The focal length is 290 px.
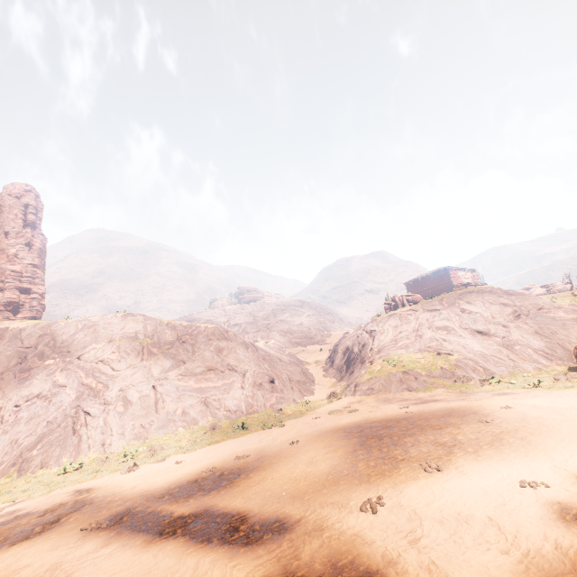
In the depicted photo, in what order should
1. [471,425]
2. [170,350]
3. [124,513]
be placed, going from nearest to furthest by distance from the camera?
[124,513] → [471,425] → [170,350]

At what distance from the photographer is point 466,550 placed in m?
4.97

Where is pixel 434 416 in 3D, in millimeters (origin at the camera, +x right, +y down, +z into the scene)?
(7109, 6273, 14086)

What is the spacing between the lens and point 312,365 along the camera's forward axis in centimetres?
4184

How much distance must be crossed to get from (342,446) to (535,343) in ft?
72.3

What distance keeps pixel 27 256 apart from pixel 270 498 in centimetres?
5845

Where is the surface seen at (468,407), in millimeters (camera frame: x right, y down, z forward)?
(9225, 6081, 14797)

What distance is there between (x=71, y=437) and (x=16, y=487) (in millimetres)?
3685

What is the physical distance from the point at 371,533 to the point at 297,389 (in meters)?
23.4

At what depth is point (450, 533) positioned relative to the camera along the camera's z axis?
216 inches

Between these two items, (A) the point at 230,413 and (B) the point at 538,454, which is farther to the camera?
(A) the point at 230,413

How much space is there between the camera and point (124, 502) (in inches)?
400

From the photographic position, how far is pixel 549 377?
17953 mm

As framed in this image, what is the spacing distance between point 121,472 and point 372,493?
12829mm

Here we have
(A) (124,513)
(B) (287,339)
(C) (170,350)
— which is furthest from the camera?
(B) (287,339)

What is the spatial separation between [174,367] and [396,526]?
76.8 feet

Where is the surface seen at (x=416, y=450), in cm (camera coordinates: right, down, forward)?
(448, 569, 1014)

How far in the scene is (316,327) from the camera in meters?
63.2

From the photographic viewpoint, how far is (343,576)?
4891 millimetres

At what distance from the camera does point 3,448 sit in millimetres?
19750

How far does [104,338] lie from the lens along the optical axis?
99.2ft

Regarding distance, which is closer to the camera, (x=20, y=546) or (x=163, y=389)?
(x=20, y=546)
